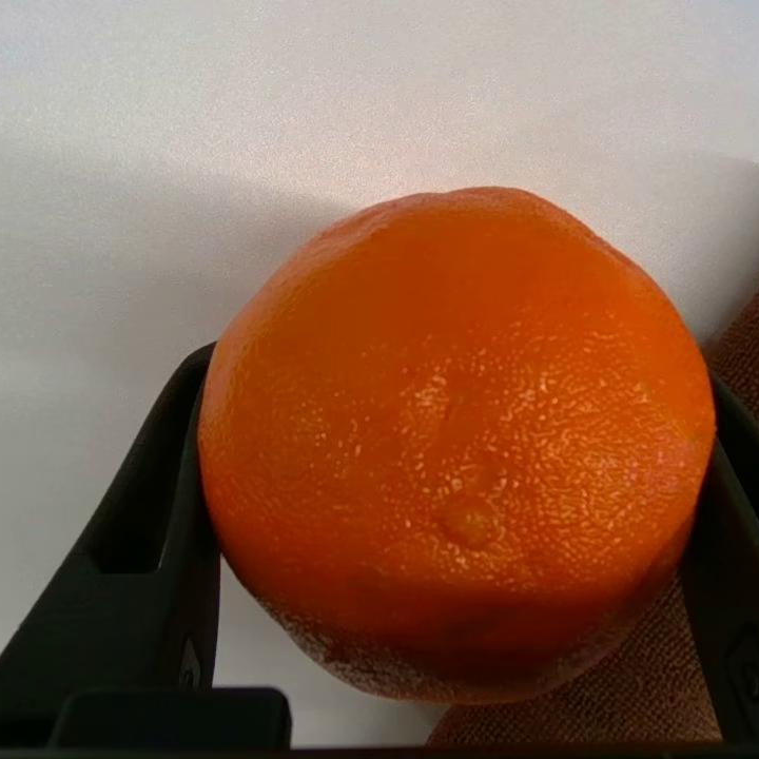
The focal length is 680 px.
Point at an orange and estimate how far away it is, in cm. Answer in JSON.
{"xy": [459, 412], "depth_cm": 7.3}
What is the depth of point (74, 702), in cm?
6.1
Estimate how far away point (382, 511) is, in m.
0.073
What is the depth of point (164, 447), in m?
0.097
